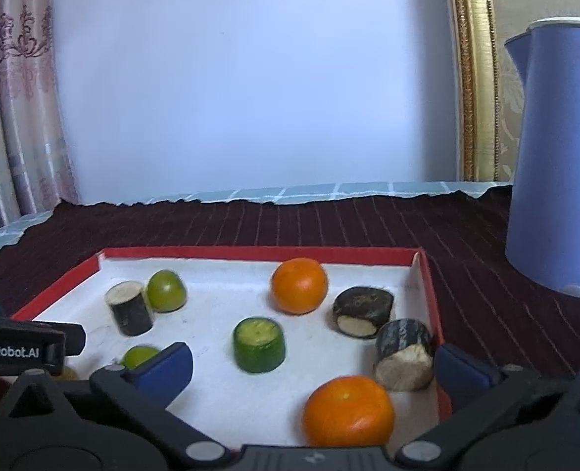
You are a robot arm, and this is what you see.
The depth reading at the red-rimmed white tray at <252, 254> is 32 centimetres.
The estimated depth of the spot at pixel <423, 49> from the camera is 69 centimetres.
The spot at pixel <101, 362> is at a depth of 24 centimetres.
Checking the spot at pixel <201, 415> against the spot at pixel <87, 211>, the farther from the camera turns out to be the spot at pixel <87, 211>.
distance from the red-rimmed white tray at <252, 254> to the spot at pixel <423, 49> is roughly 65 centimetres
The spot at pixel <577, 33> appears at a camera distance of 18 centimetres.
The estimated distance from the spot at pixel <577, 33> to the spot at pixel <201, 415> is 37 centimetres.
